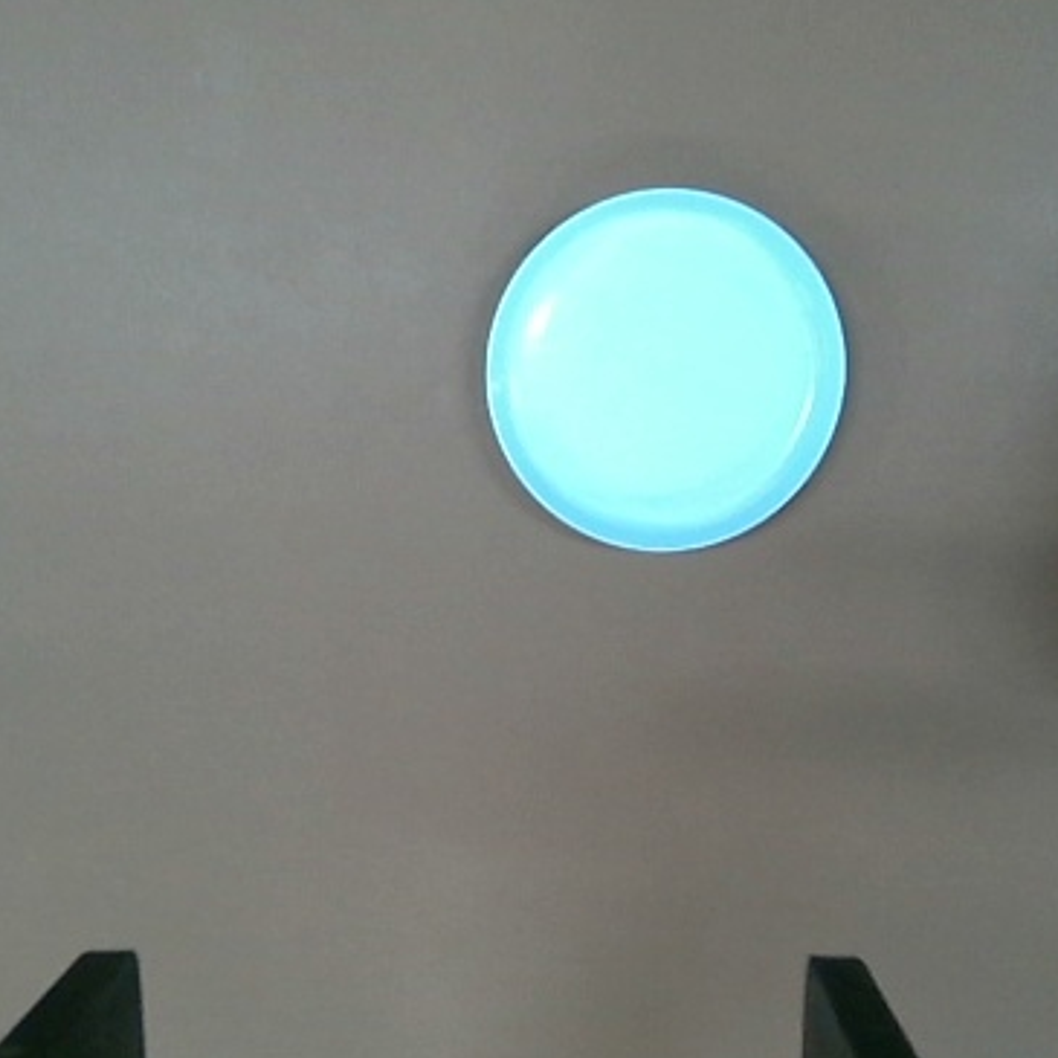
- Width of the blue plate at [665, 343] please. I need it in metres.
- I'd estimate 0.185 m.
